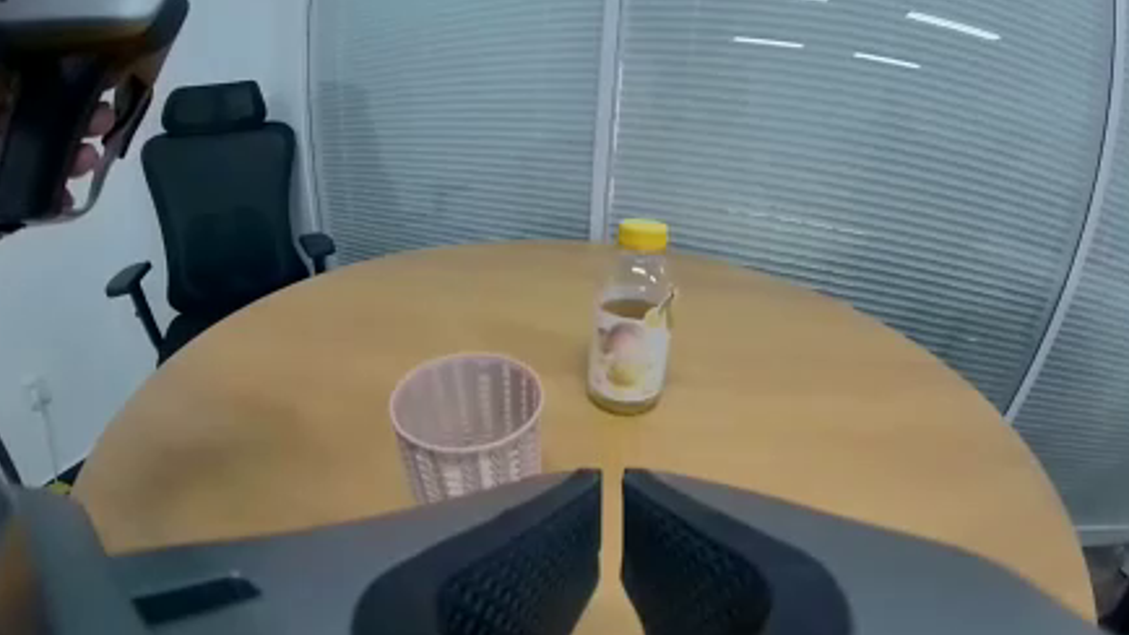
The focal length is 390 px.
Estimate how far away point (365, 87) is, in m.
1.026
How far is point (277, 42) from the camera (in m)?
1.048
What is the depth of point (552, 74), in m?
0.845
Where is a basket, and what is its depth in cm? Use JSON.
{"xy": [466, 412], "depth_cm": 25.0}
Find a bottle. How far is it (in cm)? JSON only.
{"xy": [636, 300], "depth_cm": 30.9}
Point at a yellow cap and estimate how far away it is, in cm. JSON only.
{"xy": [641, 235], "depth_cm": 30.0}
